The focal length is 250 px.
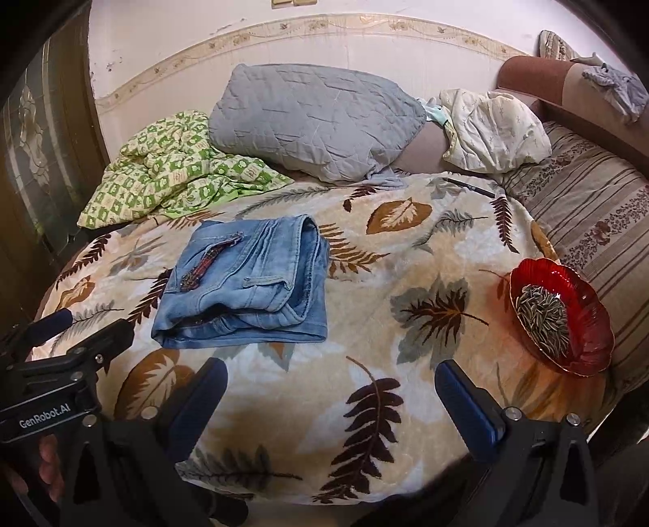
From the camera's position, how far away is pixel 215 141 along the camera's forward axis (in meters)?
0.577

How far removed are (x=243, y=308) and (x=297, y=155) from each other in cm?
45.0

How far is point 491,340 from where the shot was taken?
0.254 metres

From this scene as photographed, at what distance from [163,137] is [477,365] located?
933mm

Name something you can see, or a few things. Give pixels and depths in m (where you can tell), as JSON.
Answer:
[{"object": "striped sofa", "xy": [596, 206]}, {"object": "pen", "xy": [470, 187], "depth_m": 0.550}]

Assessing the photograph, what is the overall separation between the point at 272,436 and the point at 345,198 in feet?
1.548

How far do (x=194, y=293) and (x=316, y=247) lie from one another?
0.172 m

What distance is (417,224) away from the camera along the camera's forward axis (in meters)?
0.442

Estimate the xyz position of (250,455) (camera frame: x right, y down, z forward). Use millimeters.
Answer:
(-75, 163, 192)

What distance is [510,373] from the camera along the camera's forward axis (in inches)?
8.63

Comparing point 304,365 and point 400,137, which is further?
point 400,137

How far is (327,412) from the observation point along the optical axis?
0.217m

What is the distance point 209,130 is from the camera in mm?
573

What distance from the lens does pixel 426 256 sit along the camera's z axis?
314 mm

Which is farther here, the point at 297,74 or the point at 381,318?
the point at 297,74

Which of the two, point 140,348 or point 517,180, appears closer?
point 140,348

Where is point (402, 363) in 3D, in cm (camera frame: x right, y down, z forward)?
(7.8, 8.1, 24.5)

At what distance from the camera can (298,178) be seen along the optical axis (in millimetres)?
628
